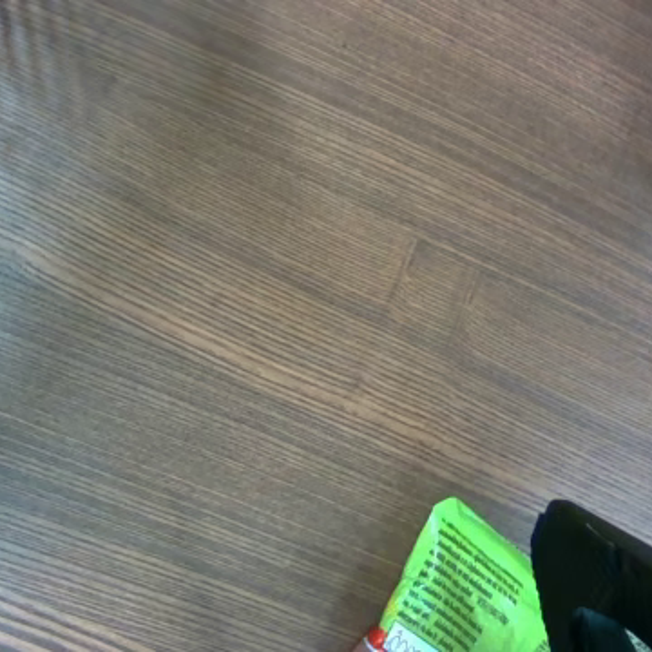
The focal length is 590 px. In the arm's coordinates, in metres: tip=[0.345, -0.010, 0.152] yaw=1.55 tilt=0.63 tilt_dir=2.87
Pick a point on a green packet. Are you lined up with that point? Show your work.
Green packet: at (466, 604)
Spot straight below the gripper: (174, 459)
Offset right in the image ≈ 0.125 m
Offset up in the image ≈ -0.060 m
Image right, in the arm's axes = (cos(yaw), sin(yaw)) = (cos(1.55), sin(1.55)) = (0.021, 1.000)
Image up, in the arm's axes = (-sin(yaw), cos(yaw)) = (-1.000, 0.021)
Move = offset right · image right + offset up · image up = 0.125 · (0.021, 1.000) + (-0.060) · (-1.000, 0.021) = (0.063, 0.124) m
New position = tip + move = (0.345, -0.010) + (0.063, 0.124) = (0.408, 0.114) m
Distance to move = √(0.063² + 0.124²) = 0.139 m
Lined up (within 0.02 m)? 0.139 ≥ 0.02, so no
